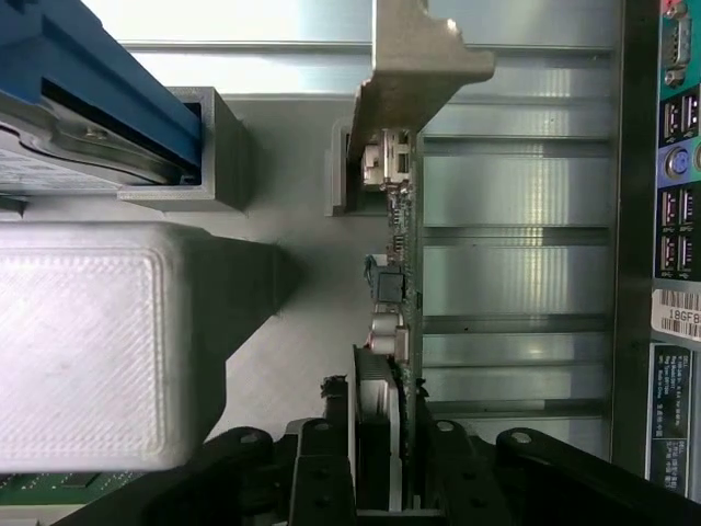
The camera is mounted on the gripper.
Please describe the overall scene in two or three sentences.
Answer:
A black gripper at the bottom of the photo holds a circuit card with a metal bracket, seen edge-on above a grey metal surface. A pale, textured box and a blue item in a grey holder are at the left, while a ridged metal panel lies to the right of the card. Coloured computer connectors and printed labels run along the right edge.
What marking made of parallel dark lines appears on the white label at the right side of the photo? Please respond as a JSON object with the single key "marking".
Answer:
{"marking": "barcode"}
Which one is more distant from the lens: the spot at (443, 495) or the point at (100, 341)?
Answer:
The spot at (443, 495) is farther.
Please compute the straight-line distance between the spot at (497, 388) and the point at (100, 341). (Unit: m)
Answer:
0.183 m or so.
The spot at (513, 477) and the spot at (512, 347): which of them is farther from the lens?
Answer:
the spot at (512, 347)
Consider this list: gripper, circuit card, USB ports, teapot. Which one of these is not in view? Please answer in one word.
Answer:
Teapot
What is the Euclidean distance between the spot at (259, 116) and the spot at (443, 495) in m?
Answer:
It comes to 0.160 m.
